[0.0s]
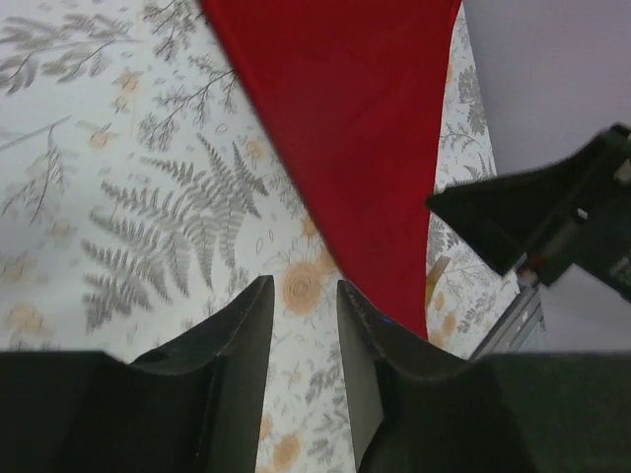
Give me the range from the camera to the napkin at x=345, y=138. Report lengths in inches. approximately 14.0 in
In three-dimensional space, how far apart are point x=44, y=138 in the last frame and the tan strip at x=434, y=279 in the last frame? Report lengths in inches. approximately 15.6 in
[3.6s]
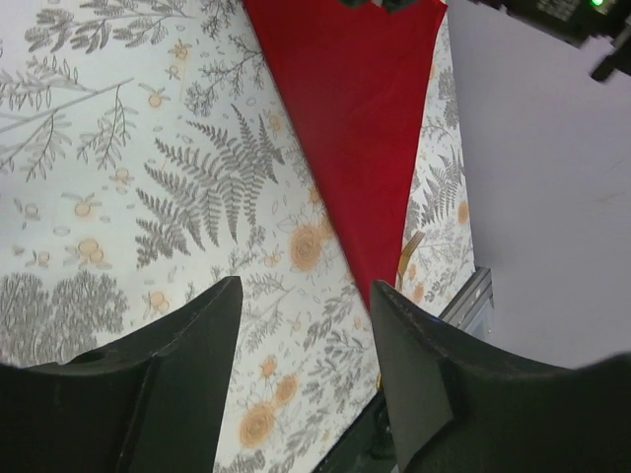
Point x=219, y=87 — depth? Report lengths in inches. approximately 11.7 in
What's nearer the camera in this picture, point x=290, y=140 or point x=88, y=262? point x=88, y=262
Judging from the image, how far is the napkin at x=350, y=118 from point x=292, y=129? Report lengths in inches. approximately 3.3 in
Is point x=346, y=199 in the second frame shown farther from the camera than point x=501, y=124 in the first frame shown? no
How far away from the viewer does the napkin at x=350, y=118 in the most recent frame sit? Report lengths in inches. approximately 16.1 in
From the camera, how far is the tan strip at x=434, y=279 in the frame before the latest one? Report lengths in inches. approximately 18.0 in
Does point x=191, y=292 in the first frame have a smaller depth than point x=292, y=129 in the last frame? yes
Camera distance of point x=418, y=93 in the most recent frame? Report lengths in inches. approximately 19.7 in
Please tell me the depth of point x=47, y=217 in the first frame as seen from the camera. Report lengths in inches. approximately 8.5 in
